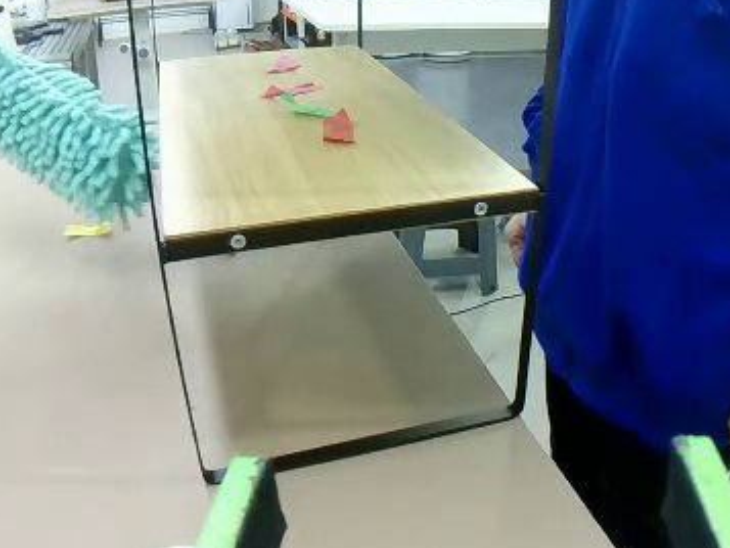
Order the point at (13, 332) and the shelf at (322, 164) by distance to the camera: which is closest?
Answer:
The shelf at (322, 164)
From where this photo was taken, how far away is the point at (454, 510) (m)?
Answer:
0.406 m
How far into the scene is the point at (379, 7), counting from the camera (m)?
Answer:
2.007 m
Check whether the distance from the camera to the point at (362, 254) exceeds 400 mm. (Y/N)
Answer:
Y
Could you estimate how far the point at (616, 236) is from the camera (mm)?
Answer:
493 mm
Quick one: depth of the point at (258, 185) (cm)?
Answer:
40.4 cm
